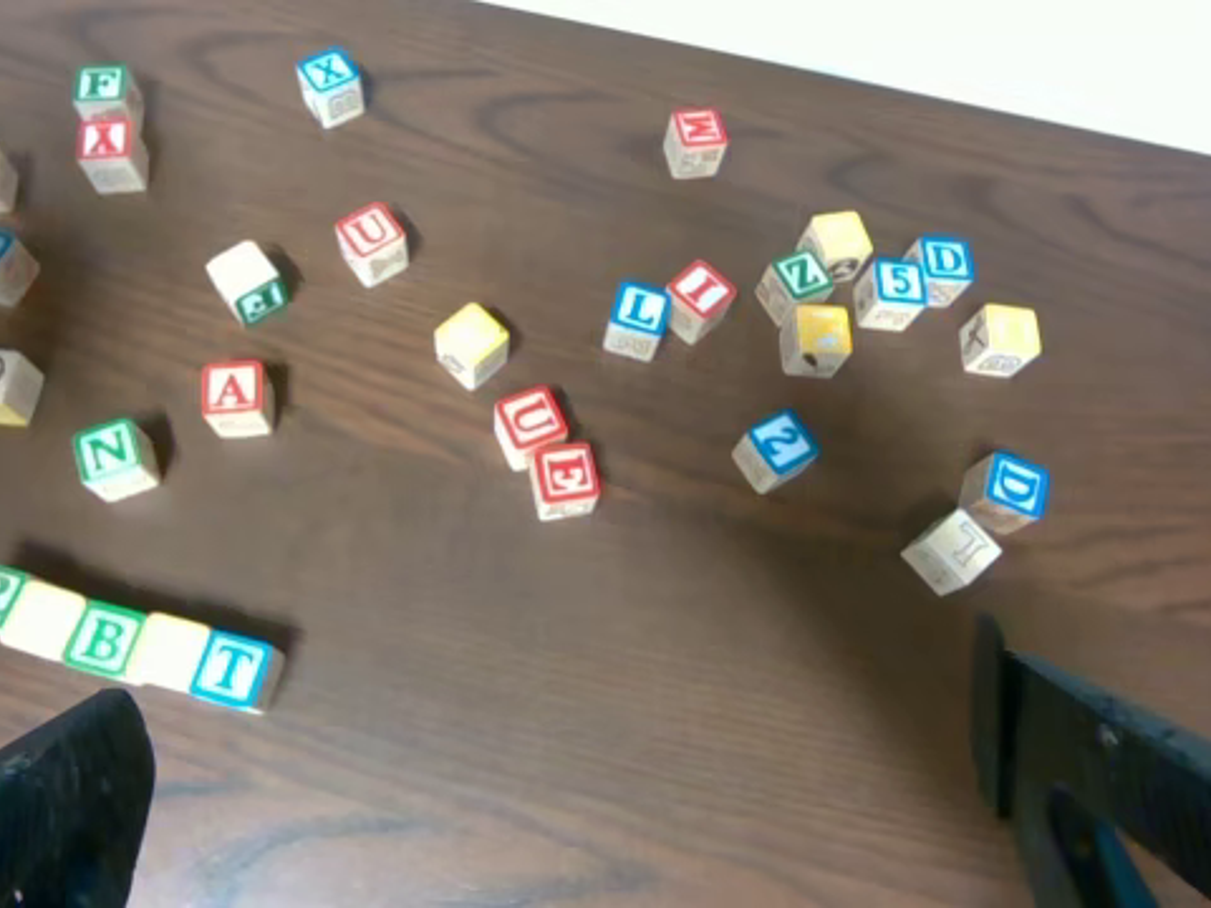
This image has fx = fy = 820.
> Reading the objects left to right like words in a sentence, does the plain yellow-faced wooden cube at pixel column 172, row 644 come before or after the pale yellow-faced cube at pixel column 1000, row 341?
before
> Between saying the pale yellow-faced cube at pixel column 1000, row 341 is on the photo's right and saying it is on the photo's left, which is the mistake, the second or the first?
the second
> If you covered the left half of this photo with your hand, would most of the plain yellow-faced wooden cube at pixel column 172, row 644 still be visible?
no
